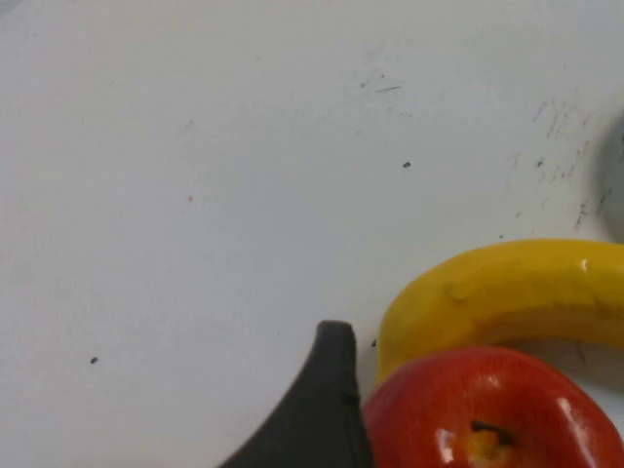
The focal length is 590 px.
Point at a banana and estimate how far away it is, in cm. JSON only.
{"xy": [540, 288], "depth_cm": 21.1}
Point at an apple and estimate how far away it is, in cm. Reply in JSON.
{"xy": [480, 407], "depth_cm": 14.9}
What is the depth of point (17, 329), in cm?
28.5
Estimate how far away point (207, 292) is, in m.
0.277
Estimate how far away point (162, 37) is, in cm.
40.4
